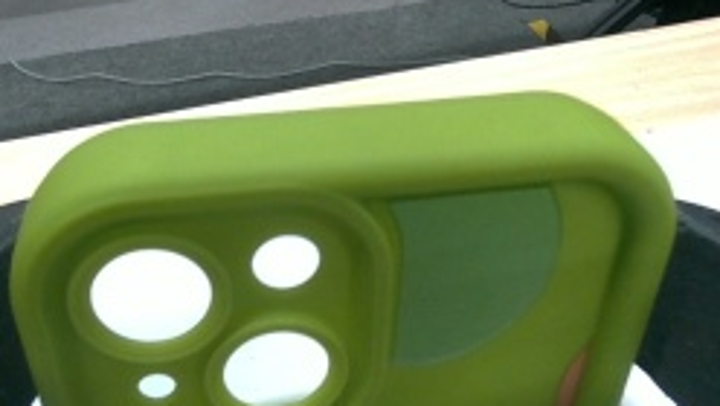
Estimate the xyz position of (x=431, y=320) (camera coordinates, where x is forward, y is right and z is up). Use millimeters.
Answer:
(72, 8, -13)

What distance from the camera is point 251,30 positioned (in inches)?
59.90

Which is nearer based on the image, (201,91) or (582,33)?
(201,91)

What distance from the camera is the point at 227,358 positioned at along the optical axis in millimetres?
69

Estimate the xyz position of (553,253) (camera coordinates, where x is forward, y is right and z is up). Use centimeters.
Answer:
(7.1, 2.1, -0.5)

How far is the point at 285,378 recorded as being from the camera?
0.073 metres

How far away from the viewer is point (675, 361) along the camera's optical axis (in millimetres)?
87

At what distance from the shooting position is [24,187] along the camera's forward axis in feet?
0.904

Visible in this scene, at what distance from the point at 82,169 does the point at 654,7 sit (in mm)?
1485

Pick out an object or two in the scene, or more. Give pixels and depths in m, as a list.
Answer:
- green phone case [344,308]: 0.070 m

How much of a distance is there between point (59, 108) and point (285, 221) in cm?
140.1

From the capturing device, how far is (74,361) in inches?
2.57

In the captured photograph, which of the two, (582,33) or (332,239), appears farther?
(582,33)

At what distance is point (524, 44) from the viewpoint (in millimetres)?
1537

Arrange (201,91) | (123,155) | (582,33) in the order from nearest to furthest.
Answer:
(123,155), (201,91), (582,33)

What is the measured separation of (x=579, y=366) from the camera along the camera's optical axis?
80mm

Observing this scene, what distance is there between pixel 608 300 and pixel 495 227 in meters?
0.018

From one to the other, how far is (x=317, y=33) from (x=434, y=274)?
4.996 ft
